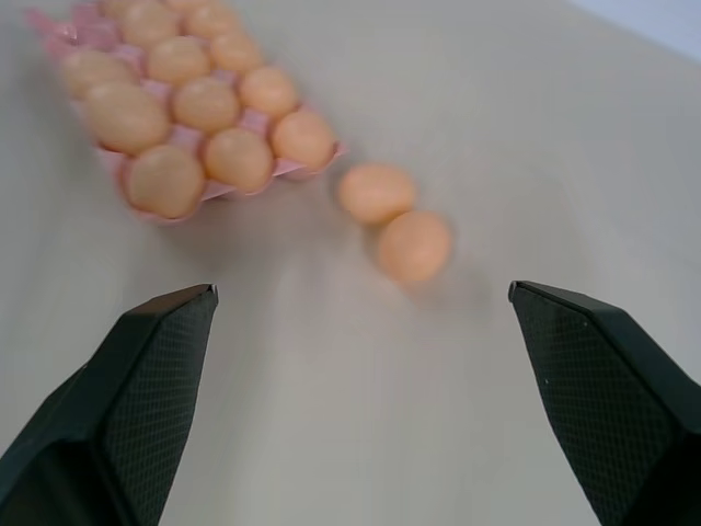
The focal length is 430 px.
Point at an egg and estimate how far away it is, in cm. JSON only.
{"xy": [239, 161], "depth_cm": 24.0}
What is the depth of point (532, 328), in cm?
9.5
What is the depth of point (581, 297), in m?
0.082
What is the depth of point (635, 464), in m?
0.062
